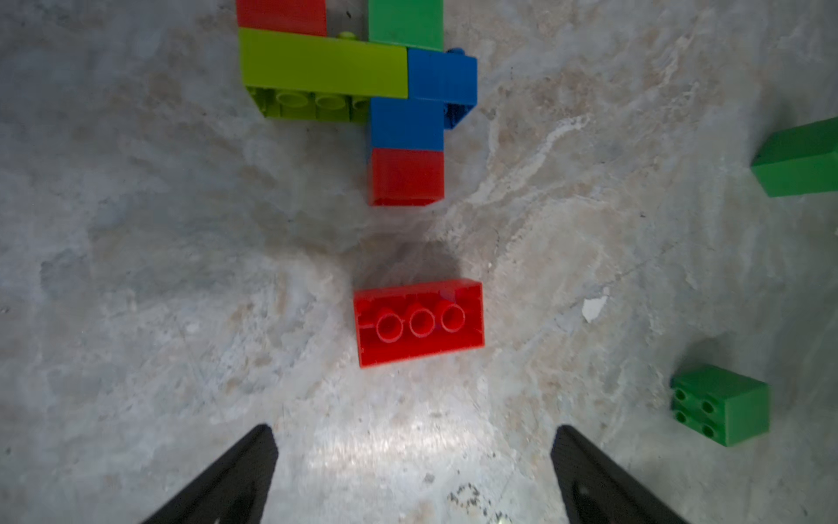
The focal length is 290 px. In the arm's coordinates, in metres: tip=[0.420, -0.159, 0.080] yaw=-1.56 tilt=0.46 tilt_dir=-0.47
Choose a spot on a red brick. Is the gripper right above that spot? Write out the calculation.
Red brick: pixel (419, 323)
Where the gripper would land: (391, 371)
Offset right in the picture ≈ 0.015 m
Offset up in the picture ≈ 0.020 m
Picture right, in the arm's axes = (cos(yaw), sin(yaw)) = (cos(-1.56), sin(-1.56)) = (0.011, -1.000)
Picture up, in the arm's axes = (-sin(yaw), cos(yaw)) = (1.000, 0.011)
Move = offset right × picture right + offset up × picture up = 0.015 × (0.011, -1.000) + 0.020 × (1.000, 0.011) = (0.020, -0.015) m
Target = tip + move = (0.420, -0.159) + (0.020, -0.015) = (0.440, -0.174) m
Distance to move = √(0.020² + (-0.015)²) = 0.025 m
Lined up (within 0.02 m)? 0.025 ≥ 0.02, so no
